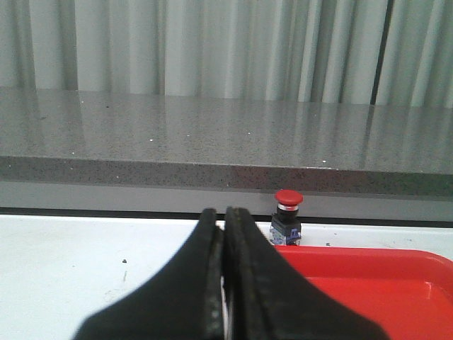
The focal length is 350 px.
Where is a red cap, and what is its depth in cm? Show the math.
Position in the image: (287, 197)
Opposite edges: (275, 197), (302, 197)
Span in pixels = 302 − 275 = 27 px
Actual span ≈ 3.6 cm
Depth = focal length × actual span / span in pixels = 350 × 3.6 / 27 = 46.7 cm
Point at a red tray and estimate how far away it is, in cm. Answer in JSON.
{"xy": [400, 288], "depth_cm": 41.2}
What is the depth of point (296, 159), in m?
0.561
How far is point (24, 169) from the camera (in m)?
0.525
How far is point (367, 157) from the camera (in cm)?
58.5
